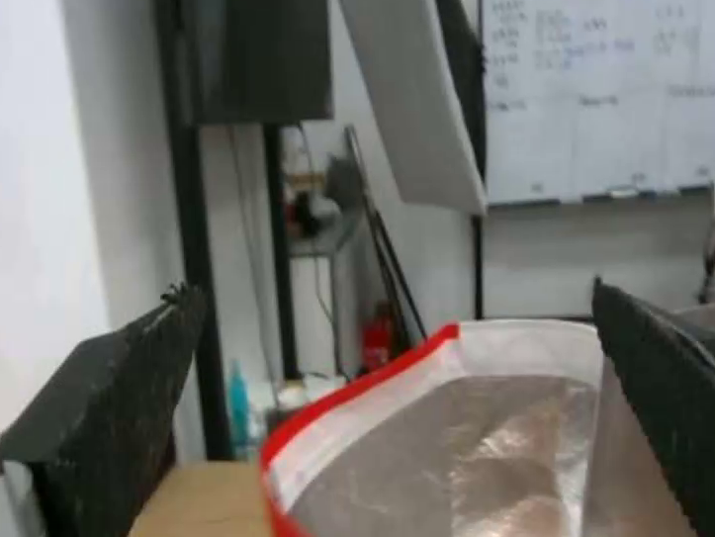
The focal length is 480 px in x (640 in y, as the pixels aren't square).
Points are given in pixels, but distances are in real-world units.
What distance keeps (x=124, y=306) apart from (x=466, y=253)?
7.950 feet

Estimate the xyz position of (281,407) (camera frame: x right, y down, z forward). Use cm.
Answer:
(-19.7, 27.3, 125.0)

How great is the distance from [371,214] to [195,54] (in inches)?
85.47

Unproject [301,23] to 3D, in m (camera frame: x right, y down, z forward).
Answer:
(-0.144, -0.472, 1.272)

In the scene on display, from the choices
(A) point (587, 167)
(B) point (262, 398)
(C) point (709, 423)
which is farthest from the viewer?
(A) point (587, 167)

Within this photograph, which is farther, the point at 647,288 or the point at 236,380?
the point at 647,288

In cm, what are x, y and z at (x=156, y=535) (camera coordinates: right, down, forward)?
(-27.5, 27.5, 65.2)

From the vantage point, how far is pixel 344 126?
294.1cm

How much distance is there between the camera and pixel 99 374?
0.293 feet

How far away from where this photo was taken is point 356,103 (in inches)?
115.86

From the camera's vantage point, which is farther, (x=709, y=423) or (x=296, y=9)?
(x=296, y=9)

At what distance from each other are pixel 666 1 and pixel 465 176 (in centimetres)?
171.5

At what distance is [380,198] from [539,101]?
0.998 m

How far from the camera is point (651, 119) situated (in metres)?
2.615

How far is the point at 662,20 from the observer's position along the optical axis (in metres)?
2.526

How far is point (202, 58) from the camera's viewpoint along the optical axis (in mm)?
780

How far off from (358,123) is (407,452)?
2784 mm

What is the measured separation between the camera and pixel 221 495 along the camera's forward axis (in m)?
0.720

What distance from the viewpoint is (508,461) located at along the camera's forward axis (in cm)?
30.5

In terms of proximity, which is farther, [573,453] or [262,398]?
[262,398]

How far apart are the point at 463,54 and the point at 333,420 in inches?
60.47

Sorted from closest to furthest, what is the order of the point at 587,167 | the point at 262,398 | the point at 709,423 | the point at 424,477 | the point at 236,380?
the point at 709,423 < the point at 424,477 < the point at 236,380 < the point at 262,398 < the point at 587,167

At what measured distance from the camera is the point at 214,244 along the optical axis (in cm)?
110.2
